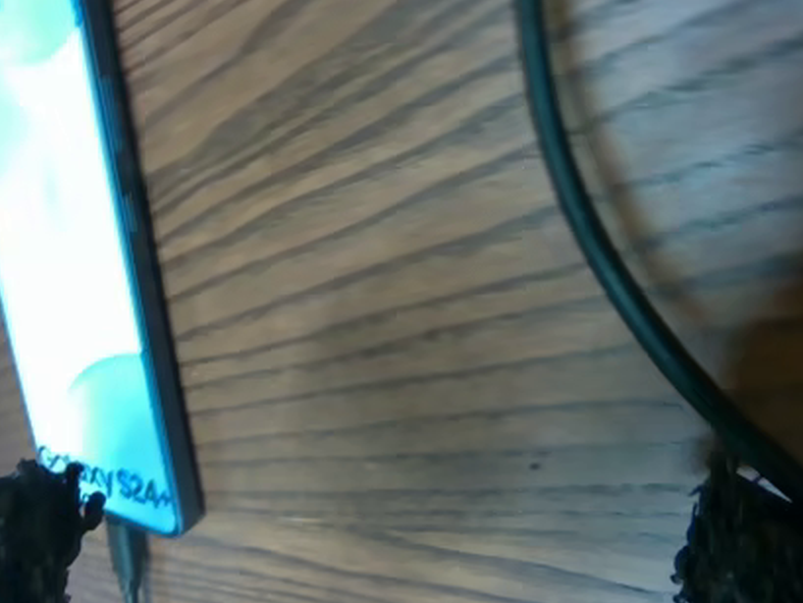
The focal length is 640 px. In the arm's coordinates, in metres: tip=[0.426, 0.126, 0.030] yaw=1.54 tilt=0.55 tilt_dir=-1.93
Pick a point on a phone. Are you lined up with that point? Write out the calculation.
Phone: at (28, 44)
Going straight down, the gripper lands at: (493, 396)
Gap right in the picture ≈ -0.133 m
Gap up in the picture ≈ 0.072 m
Picture right, in the arm's axes = (cos(yaw), sin(yaw)) = (cos(1.54), sin(1.54)) = (0.031, 1.000)
Picture up, in the arm's axes = (-sin(yaw), cos(yaw)) = (-1.000, 0.031)
Move = gap right * picture right + gap up * picture up = -0.133 * (0.031, 1.000) + 0.072 * (-1.000, 0.031) = (-0.076, -0.131) m
Target = tip + move = (0.426, 0.126) + (-0.076, -0.131) = (0.350, -0.005) m
Length of the move = sqrt((-0.076)^2 + (-0.131)^2) = 0.151 m
Lined up (within 0.02 m)? 0.151 >= 0.02, so no
